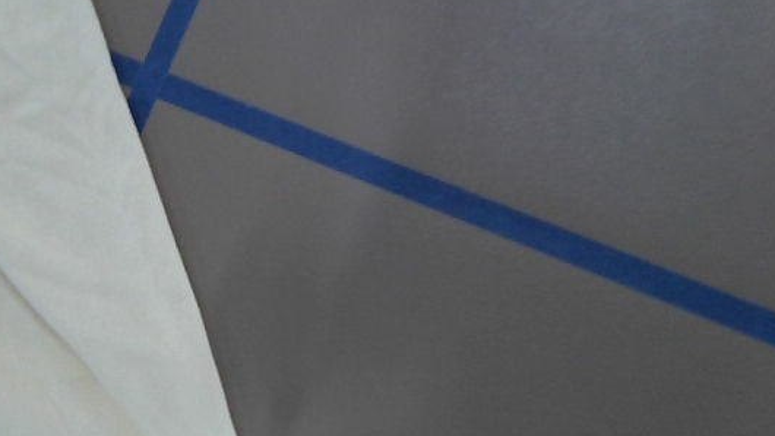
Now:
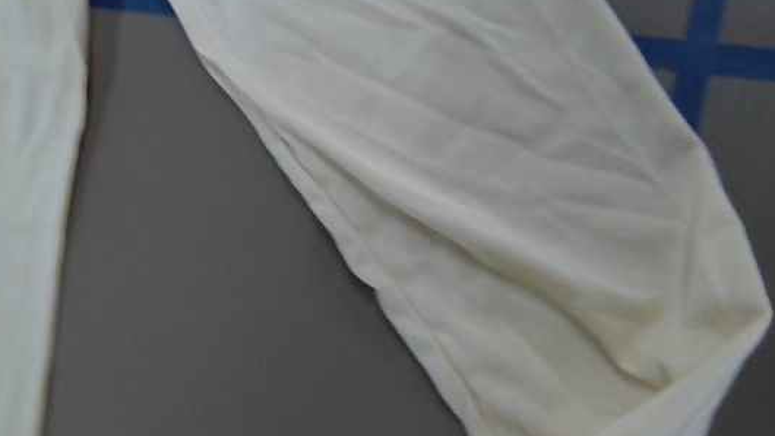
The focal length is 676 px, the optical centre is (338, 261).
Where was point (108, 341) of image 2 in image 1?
out of view
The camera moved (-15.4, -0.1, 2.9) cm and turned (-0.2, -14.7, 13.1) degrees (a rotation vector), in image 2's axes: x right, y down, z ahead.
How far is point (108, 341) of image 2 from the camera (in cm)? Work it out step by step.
Match in image 1: out of view, so can't triangulate
Depth ≈ 32.4 cm
